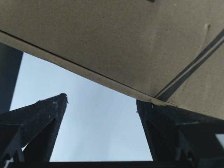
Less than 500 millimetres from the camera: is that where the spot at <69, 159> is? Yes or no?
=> Yes
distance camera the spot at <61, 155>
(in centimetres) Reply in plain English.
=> The spot at <61, 155> has a depth from the camera of 25 centimetres.
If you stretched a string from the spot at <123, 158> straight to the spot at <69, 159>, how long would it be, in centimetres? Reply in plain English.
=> The actual distance between the spot at <123, 158> and the spot at <69, 159> is close to 6 centimetres.
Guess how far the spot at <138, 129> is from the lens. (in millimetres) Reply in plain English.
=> Looking through the camera, the spot at <138, 129> is about 234 millimetres away.
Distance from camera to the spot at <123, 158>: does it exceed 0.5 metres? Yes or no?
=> No
